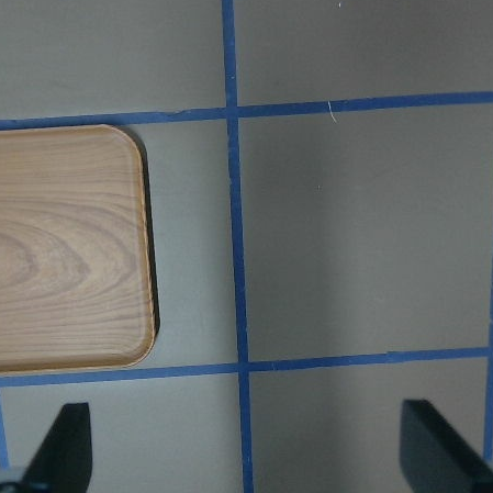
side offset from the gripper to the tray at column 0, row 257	left 19.7 cm
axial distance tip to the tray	30.5 cm
